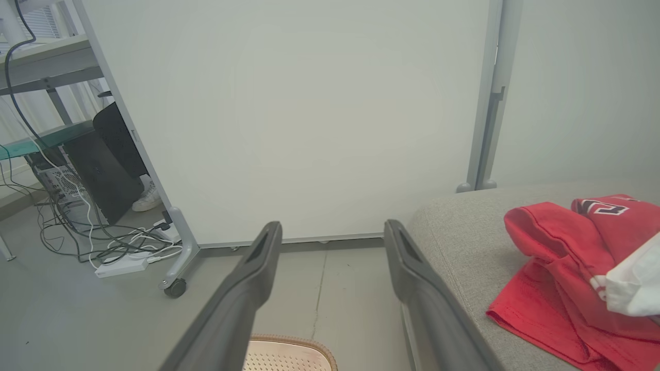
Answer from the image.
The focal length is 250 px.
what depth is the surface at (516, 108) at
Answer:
About 0.660 metres
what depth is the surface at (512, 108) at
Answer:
About 0.661 metres
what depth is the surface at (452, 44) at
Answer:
About 0.592 metres
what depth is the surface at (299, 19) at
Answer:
About 0.579 metres
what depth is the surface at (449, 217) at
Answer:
About 0.436 metres
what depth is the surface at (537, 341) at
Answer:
About 0.228 metres
